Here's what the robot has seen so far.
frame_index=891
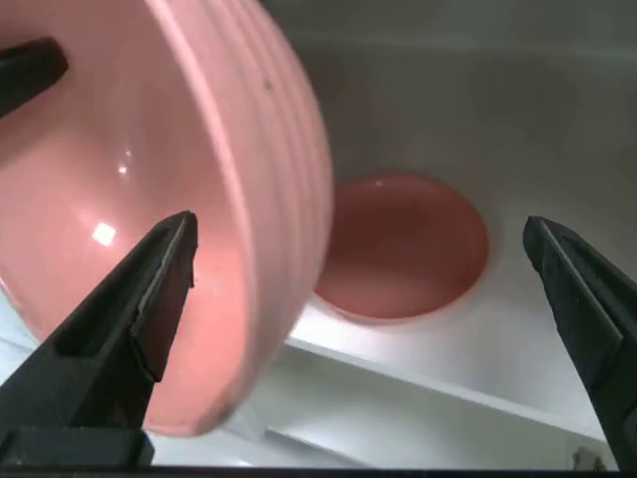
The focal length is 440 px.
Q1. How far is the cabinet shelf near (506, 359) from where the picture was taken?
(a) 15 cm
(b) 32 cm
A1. (b) 32 cm

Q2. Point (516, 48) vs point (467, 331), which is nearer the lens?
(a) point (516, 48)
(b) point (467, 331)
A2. (b) point (467, 331)

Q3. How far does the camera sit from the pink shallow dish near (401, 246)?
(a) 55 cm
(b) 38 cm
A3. (b) 38 cm

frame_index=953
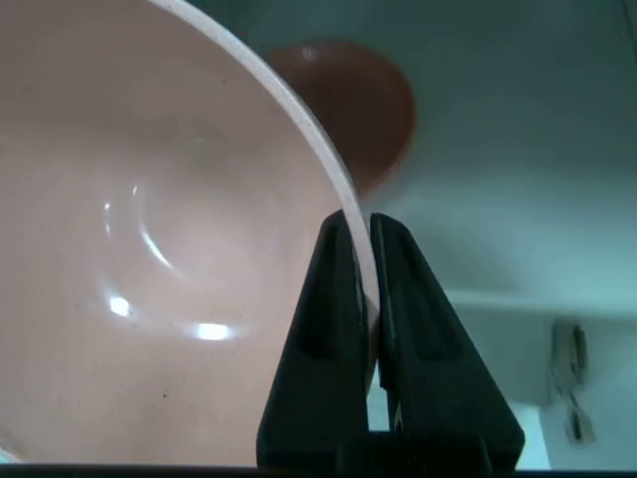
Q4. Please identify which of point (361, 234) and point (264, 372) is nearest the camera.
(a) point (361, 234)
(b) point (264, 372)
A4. (a) point (361, 234)

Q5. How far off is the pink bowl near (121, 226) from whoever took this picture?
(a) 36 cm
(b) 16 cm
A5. (b) 16 cm

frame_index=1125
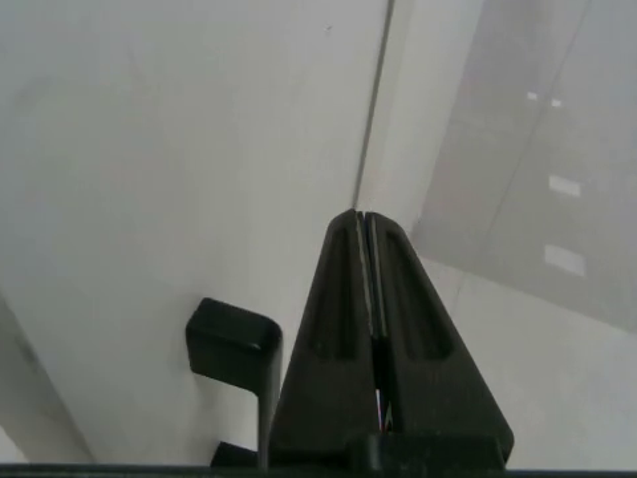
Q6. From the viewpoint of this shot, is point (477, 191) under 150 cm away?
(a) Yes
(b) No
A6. (a) Yes

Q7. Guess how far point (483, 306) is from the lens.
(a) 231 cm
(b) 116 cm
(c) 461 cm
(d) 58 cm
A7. (b) 116 cm

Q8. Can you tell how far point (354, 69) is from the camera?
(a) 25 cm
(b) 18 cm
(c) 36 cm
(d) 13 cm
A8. (c) 36 cm

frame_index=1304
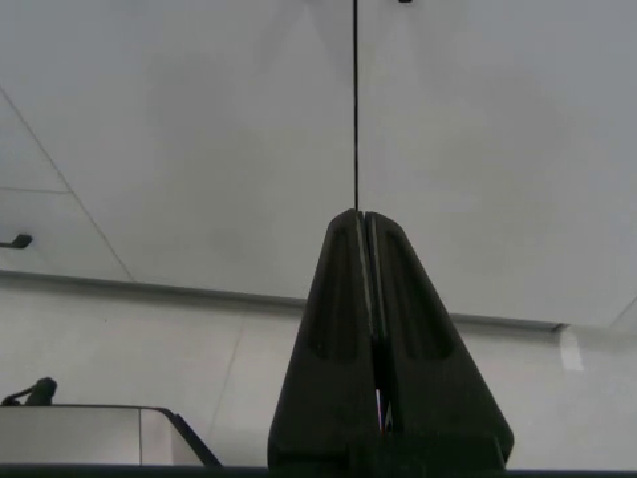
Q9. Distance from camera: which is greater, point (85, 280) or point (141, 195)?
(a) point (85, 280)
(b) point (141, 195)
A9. (a) point (85, 280)

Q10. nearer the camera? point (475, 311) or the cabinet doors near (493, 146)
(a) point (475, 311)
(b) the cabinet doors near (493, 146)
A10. (b) the cabinet doors near (493, 146)

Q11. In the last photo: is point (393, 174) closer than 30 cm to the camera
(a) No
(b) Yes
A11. (a) No

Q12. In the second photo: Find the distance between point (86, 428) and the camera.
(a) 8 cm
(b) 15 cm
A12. (b) 15 cm

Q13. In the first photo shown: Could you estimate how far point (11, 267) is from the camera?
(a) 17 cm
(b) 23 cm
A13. (a) 17 cm

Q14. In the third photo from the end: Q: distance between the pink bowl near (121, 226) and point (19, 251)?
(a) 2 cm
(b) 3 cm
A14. (b) 3 cm

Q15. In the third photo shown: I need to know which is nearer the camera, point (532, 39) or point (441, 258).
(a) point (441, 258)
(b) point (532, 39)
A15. (b) point (532, 39)

